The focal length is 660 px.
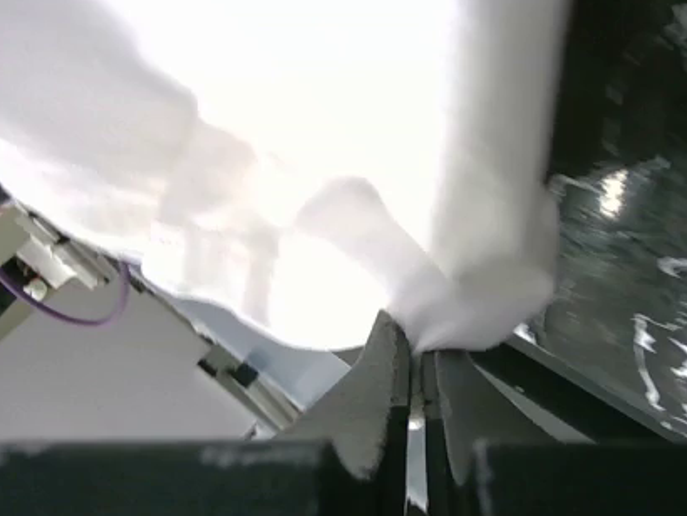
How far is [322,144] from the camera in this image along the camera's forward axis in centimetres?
15.7

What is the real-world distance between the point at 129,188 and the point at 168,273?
28 millimetres

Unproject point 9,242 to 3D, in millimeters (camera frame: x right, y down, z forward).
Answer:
(-659, -33, 1387)

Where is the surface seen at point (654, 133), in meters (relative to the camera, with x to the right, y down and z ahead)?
(0.049, -0.020, 0.097)

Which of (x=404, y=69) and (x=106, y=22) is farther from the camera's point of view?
(x=106, y=22)

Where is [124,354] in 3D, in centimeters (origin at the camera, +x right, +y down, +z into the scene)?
(-68.7, 30.5, 219.2)

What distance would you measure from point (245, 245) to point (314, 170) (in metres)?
0.034

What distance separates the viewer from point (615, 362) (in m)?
0.163

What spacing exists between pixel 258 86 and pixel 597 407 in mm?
137

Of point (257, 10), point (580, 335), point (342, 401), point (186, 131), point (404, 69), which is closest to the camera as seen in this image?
point (342, 401)

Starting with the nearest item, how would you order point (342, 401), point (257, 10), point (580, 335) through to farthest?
point (342, 401), point (257, 10), point (580, 335)

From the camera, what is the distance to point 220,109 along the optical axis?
17.7cm

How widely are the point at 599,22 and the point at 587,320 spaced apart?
8.8 centimetres

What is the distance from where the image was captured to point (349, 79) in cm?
13.6

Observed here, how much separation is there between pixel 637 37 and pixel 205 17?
105 mm

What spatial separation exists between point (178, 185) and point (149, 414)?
2.114 m

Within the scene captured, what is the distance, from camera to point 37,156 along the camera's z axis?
20.7 cm

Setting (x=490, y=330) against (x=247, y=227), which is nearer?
(x=490, y=330)

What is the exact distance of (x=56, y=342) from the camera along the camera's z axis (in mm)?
2181

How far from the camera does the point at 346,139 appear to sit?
14.9cm

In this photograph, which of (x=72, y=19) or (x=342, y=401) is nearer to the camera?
(x=342, y=401)

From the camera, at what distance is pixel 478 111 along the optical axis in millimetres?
108

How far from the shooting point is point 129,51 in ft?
0.591
